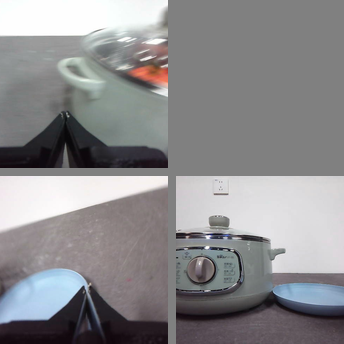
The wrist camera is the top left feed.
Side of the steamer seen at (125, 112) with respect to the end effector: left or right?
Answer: Right
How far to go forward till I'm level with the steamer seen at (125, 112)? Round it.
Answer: 4 cm
